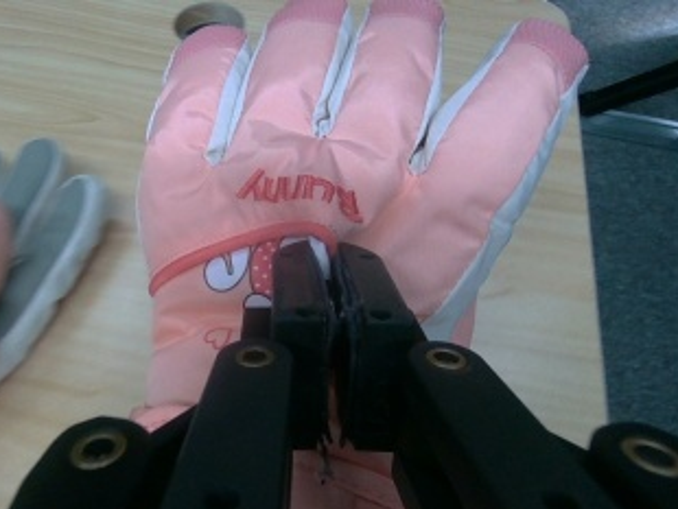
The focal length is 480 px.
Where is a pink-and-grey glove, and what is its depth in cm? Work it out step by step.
Pixel: (305, 145)
Edge pixels: (140, 212), (517, 216)
Size in pixels = √((517 − 140)² + (216 − 212)²) = 377 px
True size ≈ 10.1 cm
Distance = focal length × true size ÷ size in pixels = 480 × 10.1 ÷ 377 = 12.9 cm
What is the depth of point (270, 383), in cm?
6.6
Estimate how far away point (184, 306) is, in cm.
11.6
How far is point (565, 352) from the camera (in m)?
0.23
